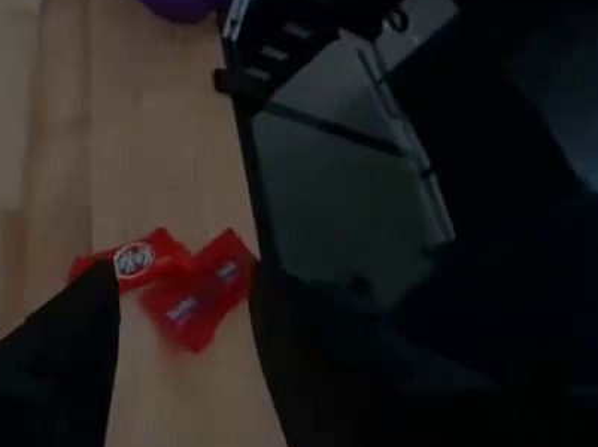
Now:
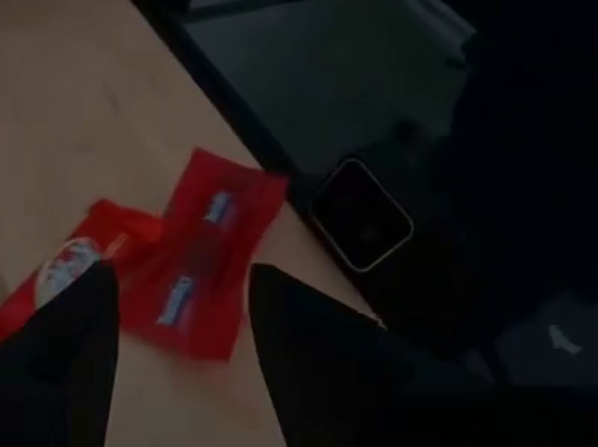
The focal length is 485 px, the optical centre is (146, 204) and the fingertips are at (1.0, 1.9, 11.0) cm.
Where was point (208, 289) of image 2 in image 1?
[202, 312]
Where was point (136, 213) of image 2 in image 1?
[181, 247]
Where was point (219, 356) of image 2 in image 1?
[194, 350]
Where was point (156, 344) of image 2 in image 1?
[157, 326]
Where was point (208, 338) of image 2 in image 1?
[192, 338]
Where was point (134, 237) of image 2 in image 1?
[175, 261]
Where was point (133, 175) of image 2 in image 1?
[187, 222]
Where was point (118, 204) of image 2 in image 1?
[172, 236]
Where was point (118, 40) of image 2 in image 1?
[214, 130]
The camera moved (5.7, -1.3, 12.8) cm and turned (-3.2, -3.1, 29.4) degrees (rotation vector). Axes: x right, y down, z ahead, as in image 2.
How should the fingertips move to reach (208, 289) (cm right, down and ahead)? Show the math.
Same point in image 1: (202, 312)
Lens distortion: small
With the camera's turn undone = (202, 312) rotated by (3.2, 3.1, -29.4) degrees = (266, 238)
Shift in x = 266 - 208 = 58 px
Pixels from centre = 266 - 146 = 120 px
Depth = (focal length * move right - pixels from centre * move ahead) / shift = (485 * 5.7 - 120 * 12.8) / 58 = (2764.5 - 1536) / 58 = 1228.5 / 58 = 21.2 cm
Right of the camera = (x - centre x) * depth / focal length = (208 - 146) * 21.2 / 485 = 2.7 cm
Down from the camera = (y - centre y) * depth / focal length = (289 - 204) * 21.2 / 485 = 3.7 cm
Offset = (right, down, depth) - fingertips = (2.7, 3.7, 21.2) - (1.0, 1.9, 11.0) = (1.7, 1.8, 10.2) cm
If I closed now, would that point be between the fingertips? no
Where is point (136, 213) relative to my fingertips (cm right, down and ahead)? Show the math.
Same point in image 1: (181, 247)
Lens distortion: small
With the camera's turn undone = (181, 247) rotated by (3.2, 3.1, -29.4) degrees = (216, 192)
Shift in x = 216 - 136 = 80 px
Pixels from centre = 216 - 146 = 70 px
Depth = (focal length * move right - pixels from centre * move ahead) / shift = (485 * 5.7 - 70 * 12.8) / 80 = (2764.5 - 896) / 80 = 1868.5 / 80 = 23.4 cm
Right of the camera = (x - centre x) * depth / focal length = (136 - 146) * 23.4 / 485 = -0.5 cm
Down from the camera = (y - centre y) * depth / focal length = (213 - 204) * 23.4 / 485 = 0.4 cm
Offset = (right, down, depth) - fingertips = (-0.5, 0.4, 23.4) - (1.0, 1.9, 11.0) = (-1.5, -1.5, 12.4) cm
If I closed now, would that point be between the fingertips? no
